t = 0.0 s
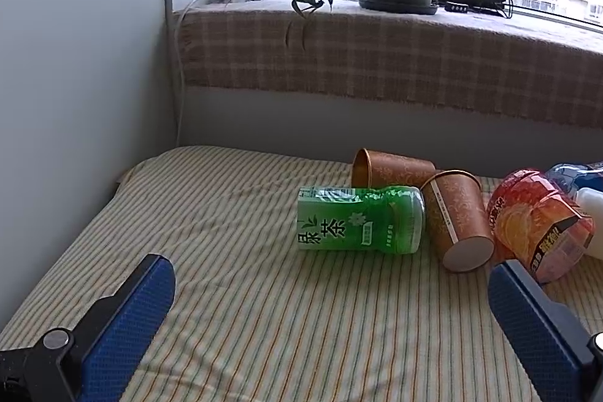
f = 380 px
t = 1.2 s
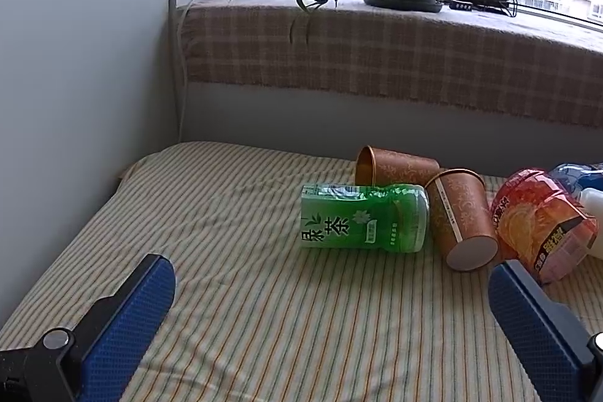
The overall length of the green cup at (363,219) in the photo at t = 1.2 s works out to 0.12 meters.
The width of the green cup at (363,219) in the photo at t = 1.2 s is 0.06 meters.
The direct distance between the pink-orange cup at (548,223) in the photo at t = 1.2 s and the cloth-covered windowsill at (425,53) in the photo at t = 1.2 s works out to 0.33 meters.
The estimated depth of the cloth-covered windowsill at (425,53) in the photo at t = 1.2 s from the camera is 0.55 meters.
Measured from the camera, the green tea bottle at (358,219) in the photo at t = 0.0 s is 0.33 meters away.
